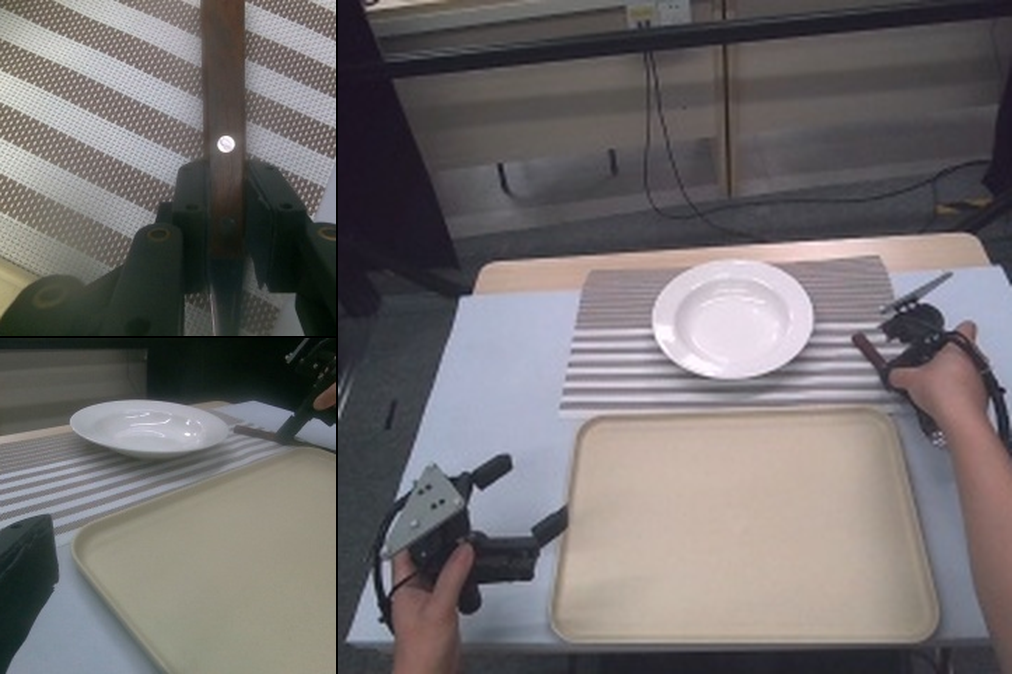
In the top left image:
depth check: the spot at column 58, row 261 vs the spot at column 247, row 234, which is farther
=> The spot at column 58, row 261
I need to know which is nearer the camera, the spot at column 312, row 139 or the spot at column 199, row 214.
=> The spot at column 199, row 214
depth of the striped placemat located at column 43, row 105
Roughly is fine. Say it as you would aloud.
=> Five inches
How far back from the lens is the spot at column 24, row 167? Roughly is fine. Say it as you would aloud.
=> Four inches
